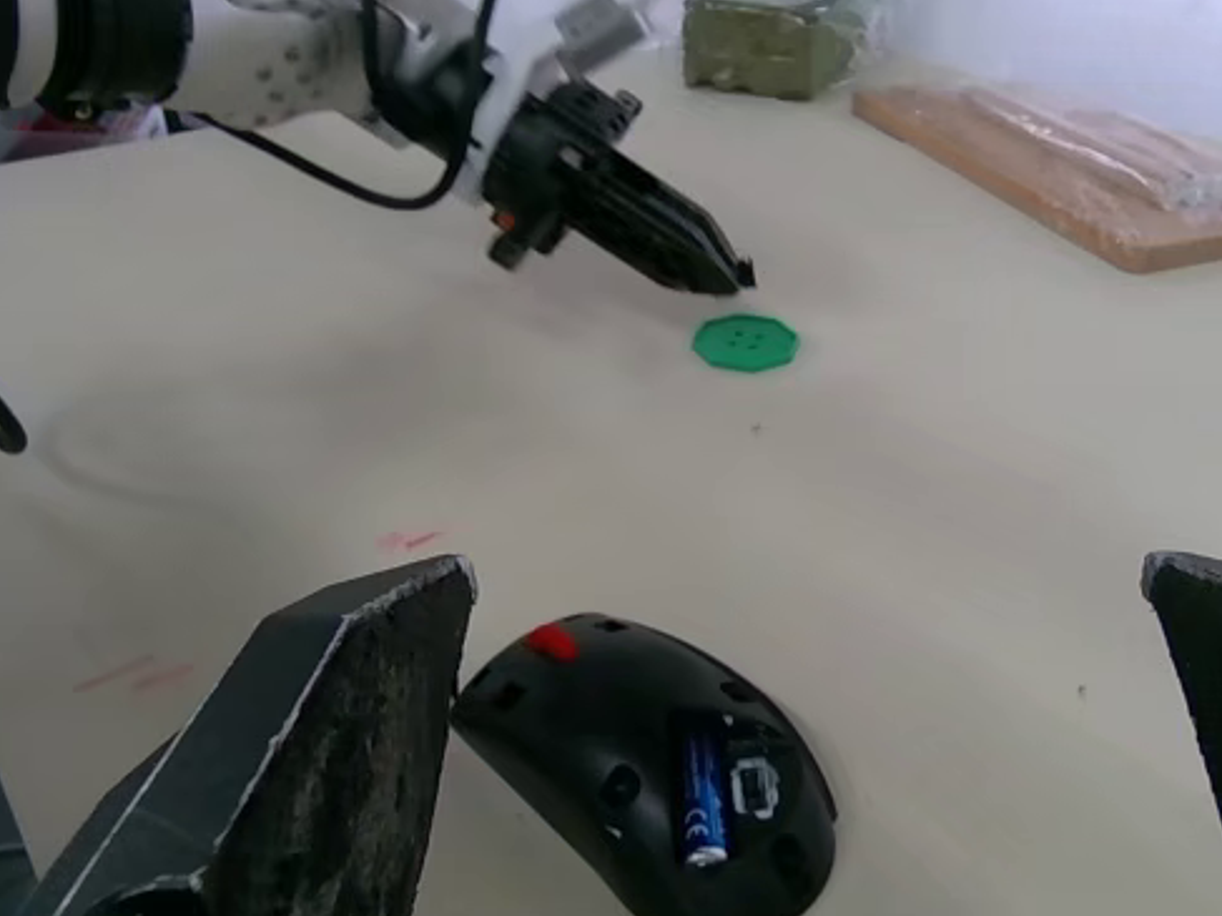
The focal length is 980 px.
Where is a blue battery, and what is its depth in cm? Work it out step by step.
Location: (706, 846)
Edge pixels: (706, 731), (706, 867)
Size in the image = 867 - 731 = 136 px
Actual size ≈ 3.1 cm
Distance = focal length · actual size / size in the image = 980 · 3.1 / 136 = 22.3 cm
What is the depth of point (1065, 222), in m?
0.537
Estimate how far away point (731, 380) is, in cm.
40.9
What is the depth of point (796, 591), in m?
0.311
